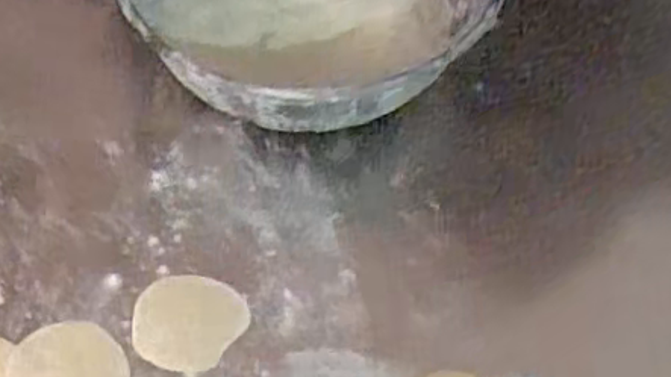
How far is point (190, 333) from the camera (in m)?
0.516
